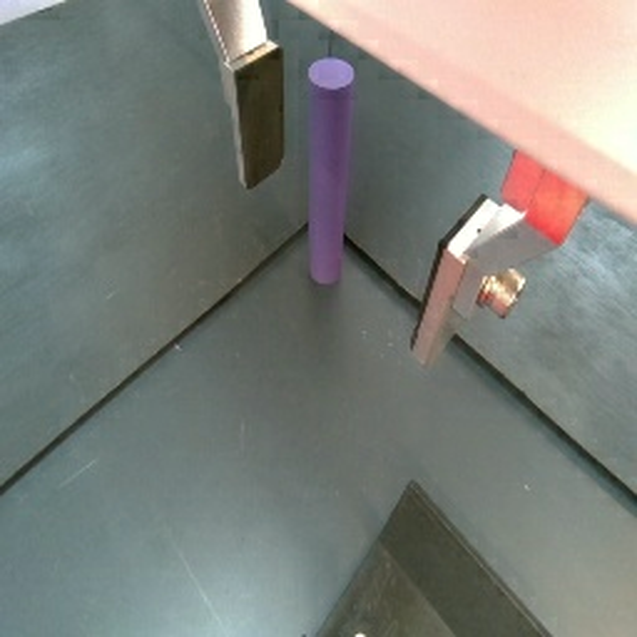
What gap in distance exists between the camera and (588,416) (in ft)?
0.947

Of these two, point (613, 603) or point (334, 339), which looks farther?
point (334, 339)

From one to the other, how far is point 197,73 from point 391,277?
0.223m

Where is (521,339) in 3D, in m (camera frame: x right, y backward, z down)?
(0.170, -0.313, 0.011)

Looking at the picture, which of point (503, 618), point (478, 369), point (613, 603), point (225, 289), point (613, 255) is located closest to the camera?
point (503, 618)

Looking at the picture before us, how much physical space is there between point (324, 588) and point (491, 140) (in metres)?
0.296

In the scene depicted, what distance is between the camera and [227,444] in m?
0.303

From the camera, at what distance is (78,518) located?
276 mm

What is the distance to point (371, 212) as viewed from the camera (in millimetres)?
381

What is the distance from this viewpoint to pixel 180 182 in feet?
1.106

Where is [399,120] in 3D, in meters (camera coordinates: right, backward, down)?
(0.084, -0.370, -0.144)

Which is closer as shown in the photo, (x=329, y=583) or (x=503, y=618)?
(x=503, y=618)

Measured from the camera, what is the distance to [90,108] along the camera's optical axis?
0.986 feet

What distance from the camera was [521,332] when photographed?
12.32 inches

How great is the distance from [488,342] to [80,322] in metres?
0.329

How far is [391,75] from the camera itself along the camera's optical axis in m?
0.375

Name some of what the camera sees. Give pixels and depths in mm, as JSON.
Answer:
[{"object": "slim purple peg", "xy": [329, 170], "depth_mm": 298}]

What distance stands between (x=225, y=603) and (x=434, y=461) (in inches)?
6.56
